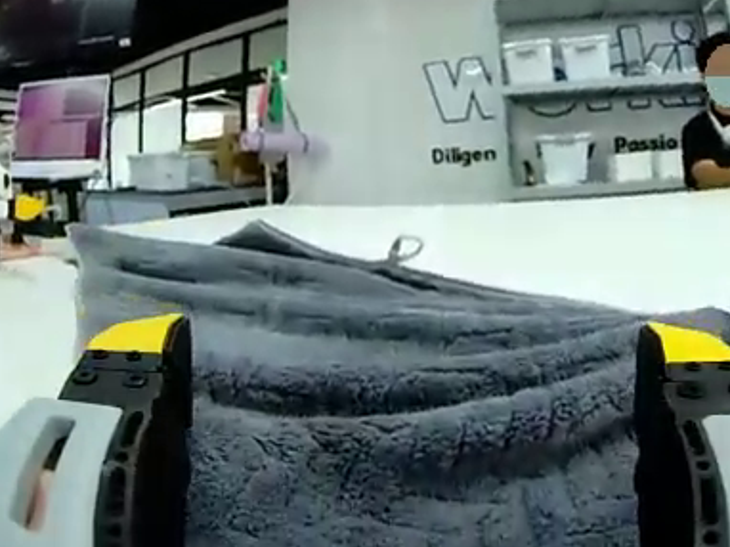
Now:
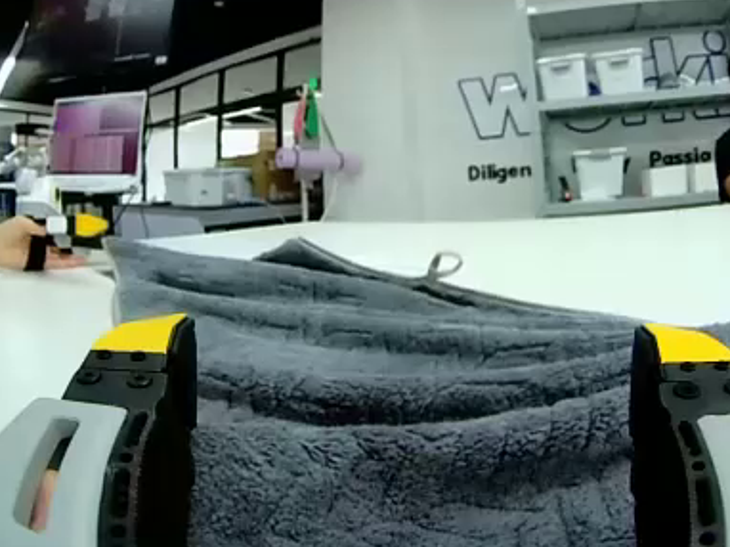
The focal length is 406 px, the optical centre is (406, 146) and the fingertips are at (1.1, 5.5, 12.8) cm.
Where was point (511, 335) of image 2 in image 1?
[472, 321]
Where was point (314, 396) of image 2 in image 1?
[271, 384]
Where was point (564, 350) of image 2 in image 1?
[526, 337]
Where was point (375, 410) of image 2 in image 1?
[333, 398]
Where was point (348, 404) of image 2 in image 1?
[306, 392]
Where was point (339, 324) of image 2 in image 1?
[299, 309]
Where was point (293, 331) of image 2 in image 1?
[252, 317]
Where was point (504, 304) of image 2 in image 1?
[466, 288]
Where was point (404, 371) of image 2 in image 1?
[362, 358]
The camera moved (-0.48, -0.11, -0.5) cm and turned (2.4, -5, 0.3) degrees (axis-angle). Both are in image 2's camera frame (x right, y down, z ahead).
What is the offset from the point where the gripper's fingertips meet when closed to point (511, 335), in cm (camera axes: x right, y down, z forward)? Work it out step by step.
Match in image 1: (472, 321)
Lens distortion: too large to triangulate
Depth ≈ 23.1 cm
Right of the camera ≈ 6.6 cm
Down from the camera ≈ 12.0 cm
Offset = (right, down, depth) − fingertips = (6.6, 12.0, 23.1) − (1.1, 5.5, 12.8) = (5.5, 6.5, 10.3) cm
Between the fingers? no
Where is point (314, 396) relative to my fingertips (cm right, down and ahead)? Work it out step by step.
Match in image 1: (271, 384)
Lens distortion: too large to triangulate
Depth ≈ 16.6 cm
Right of the camera ≈ -4.5 cm
Down from the camera ≈ 12.1 cm
Offset = (right, down, depth) − fingertips = (-4.5, 12.1, 16.6) − (1.1, 5.5, 12.8) = (-5.6, 6.6, 3.8) cm
Between the fingers? no
